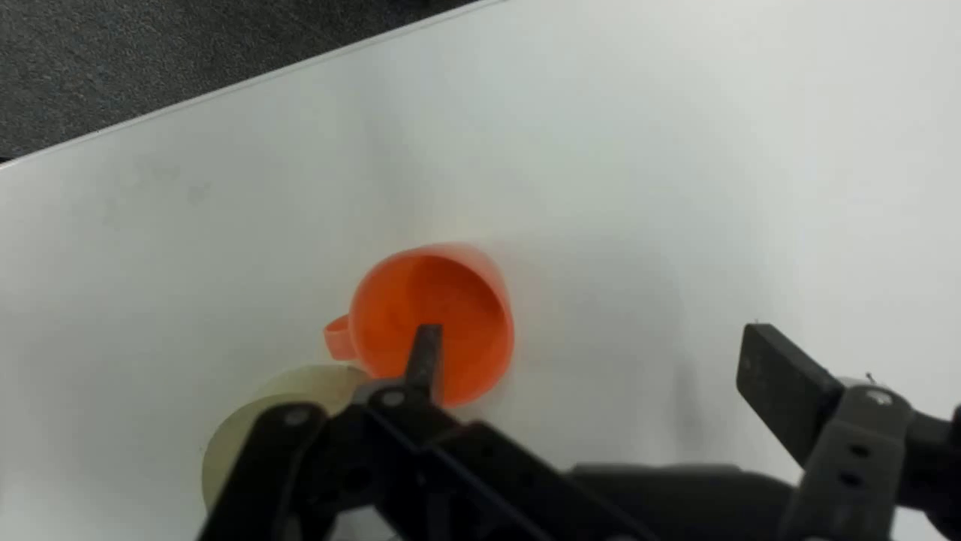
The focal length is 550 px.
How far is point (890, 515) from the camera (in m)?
0.077
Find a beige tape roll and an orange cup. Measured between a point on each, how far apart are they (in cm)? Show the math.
Beige tape roll: at (321, 384), depth ≈ 23.8 cm
Orange cup: at (435, 284), depth ≈ 22.2 cm
Difference across the image ≈ 6.7 cm
Depth difference = 23.8 - 22.2 = 1.6 cm
Distance = √(difference across the image² + depth difference²) = √(6.7² + 1.6²) = 6.9 cm
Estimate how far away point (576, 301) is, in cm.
21.9
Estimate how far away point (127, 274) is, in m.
0.251
